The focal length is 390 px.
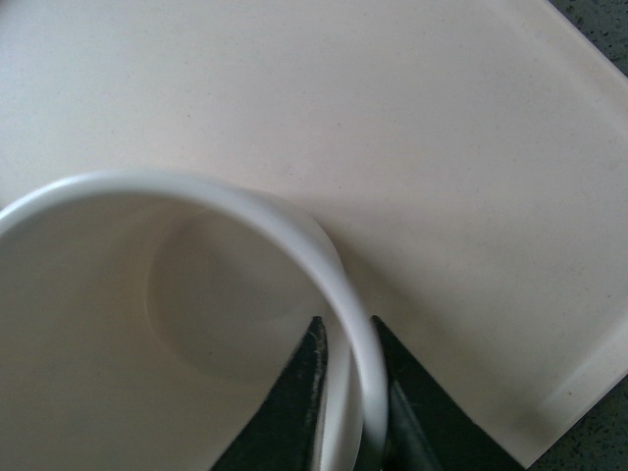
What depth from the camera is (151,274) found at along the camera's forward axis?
160 millimetres

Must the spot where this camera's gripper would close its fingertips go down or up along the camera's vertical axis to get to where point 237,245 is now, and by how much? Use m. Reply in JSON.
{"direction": "up", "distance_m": 0.020}

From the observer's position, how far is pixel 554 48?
0.155 m

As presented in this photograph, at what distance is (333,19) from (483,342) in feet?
0.483

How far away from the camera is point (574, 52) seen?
152mm

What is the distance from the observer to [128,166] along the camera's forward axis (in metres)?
0.162

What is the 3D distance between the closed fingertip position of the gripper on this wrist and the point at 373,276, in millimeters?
64

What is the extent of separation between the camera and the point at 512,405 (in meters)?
0.164

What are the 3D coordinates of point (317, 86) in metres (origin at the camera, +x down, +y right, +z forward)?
(-0.063, 0.001, 0.159)

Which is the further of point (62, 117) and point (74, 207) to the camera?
point (62, 117)

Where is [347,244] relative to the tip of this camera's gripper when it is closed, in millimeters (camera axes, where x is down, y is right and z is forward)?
(-21, 6, 61)

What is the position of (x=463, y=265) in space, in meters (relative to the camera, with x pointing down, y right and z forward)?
(0.010, 0.062, 0.161)

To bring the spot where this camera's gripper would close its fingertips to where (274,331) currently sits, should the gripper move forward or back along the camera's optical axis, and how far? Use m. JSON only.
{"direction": "forward", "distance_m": 0.062}

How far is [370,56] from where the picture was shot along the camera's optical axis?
0.520 feet

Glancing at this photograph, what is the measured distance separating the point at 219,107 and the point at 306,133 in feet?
0.124

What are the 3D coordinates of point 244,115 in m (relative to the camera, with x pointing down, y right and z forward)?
(-0.051, -0.029, 0.160)

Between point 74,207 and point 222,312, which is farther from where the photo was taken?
point 222,312

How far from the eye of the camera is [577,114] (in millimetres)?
158

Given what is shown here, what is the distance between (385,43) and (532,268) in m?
0.110

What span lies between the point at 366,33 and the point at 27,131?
0.147m

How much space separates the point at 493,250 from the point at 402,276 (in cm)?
3.9

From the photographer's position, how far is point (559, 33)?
5.99 inches

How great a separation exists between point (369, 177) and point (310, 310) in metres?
0.060

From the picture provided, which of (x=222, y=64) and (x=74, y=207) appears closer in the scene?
(x=74, y=207)

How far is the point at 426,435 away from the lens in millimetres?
62
